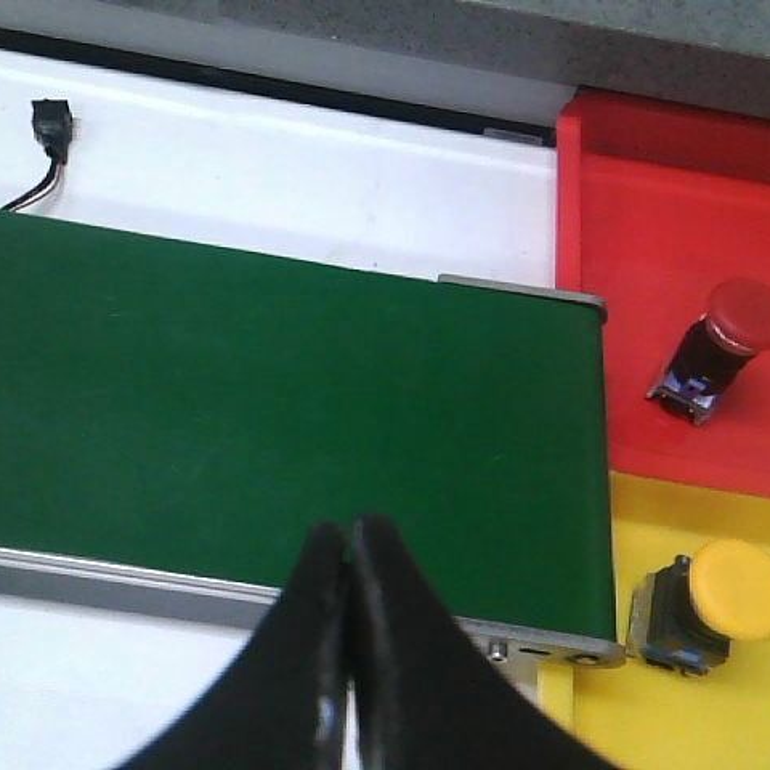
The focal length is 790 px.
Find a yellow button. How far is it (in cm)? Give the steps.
Location: (741, 592)
Edge pixels: (741, 541), (741, 639)
Span in the image = 639 - 541 = 98 px
Actual span ≈ 3.6 cm
Depth = focal length · actual span / span in the image = 790 · 3.6 / 98 = 29.0 cm
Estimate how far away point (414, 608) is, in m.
0.086
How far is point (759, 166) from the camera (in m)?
0.494
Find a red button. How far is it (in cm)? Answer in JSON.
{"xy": [748, 312], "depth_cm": 35.8}
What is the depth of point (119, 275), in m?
0.343
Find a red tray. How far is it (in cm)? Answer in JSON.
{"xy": [684, 199], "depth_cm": 49.5}
